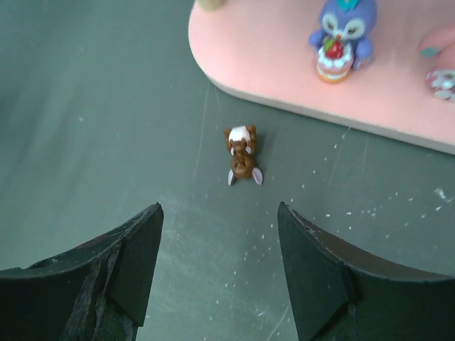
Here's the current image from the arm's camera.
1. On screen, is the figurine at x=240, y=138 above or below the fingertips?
above
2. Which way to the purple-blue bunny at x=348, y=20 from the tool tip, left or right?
right
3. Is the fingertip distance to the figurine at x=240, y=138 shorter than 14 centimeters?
yep
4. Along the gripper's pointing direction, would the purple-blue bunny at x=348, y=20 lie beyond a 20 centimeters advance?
nope
